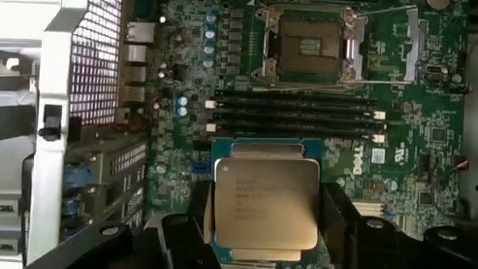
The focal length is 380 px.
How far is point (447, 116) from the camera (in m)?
0.35
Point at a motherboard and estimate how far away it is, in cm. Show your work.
Pixel: (335, 49)
Opposite edges: (124, 75), (462, 99)
Size in the image = √((462 - 124)² + (99 - 75)²) = 339 px
True size ≈ 30.9 cm
Distance = focal length × true size / size in the image = 380 × 30.9 / 339 = 34.6 cm
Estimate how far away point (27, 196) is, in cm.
30.6
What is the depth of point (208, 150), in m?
0.35
